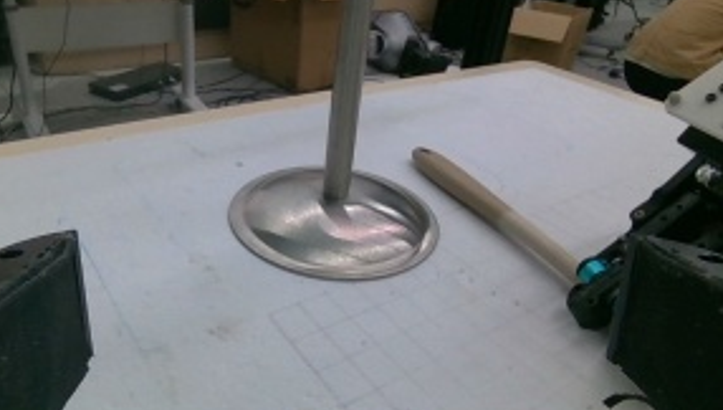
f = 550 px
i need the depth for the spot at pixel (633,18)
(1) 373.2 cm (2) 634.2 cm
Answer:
(1)
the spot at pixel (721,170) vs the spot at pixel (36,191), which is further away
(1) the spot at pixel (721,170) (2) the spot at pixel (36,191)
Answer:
(2)
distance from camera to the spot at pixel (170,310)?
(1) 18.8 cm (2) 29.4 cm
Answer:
(2)
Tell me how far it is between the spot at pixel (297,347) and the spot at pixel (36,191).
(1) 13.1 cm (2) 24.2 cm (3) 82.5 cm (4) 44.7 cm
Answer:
(2)
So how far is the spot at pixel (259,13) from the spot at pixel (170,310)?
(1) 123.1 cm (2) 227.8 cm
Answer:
(2)
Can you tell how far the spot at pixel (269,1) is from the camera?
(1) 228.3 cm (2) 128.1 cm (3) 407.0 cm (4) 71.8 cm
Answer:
(1)
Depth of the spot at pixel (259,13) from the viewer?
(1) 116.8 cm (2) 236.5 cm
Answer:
(2)
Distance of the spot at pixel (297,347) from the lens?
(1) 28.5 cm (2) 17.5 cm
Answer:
(1)
